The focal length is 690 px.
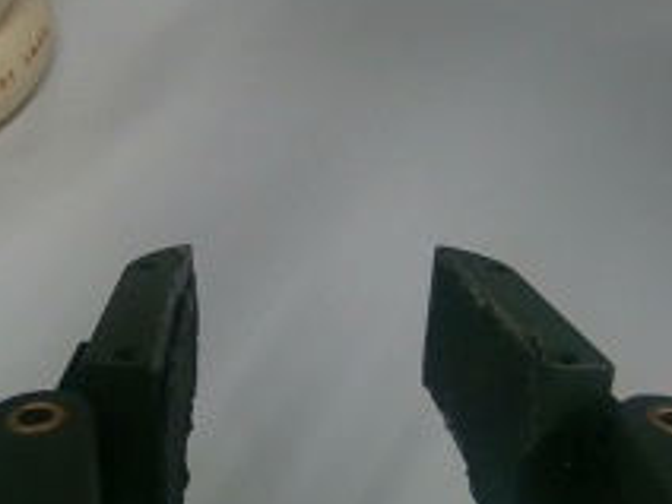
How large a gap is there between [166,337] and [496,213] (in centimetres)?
16.5

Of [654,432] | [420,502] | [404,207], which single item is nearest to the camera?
[654,432]

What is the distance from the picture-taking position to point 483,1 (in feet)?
0.926

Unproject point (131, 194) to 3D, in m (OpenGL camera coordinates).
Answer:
(-0.067, 0.019, -0.219)

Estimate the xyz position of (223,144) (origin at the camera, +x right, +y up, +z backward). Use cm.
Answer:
(-3.9, 3.7, -23.3)

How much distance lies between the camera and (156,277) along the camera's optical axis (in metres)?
0.094

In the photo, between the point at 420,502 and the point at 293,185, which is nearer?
the point at 420,502

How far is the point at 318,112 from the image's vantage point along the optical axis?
0.802ft

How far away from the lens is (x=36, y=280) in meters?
0.199

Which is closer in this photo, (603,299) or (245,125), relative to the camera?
(603,299)

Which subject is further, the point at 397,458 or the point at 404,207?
the point at 404,207

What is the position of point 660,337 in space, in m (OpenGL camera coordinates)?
(0.093, -0.025, -0.210)

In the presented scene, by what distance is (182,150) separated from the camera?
230 mm

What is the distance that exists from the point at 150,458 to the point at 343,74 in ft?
0.667

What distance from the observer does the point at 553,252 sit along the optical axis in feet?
0.729

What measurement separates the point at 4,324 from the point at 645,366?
184 mm

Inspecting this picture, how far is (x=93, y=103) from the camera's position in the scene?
0.781ft

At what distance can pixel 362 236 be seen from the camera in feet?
0.718

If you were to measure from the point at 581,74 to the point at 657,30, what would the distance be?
0.043 meters

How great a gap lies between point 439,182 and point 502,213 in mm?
23

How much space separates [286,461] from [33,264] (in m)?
0.097

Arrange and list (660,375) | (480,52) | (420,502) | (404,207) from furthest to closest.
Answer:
(480,52)
(404,207)
(660,375)
(420,502)

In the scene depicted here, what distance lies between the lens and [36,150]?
0.737 feet
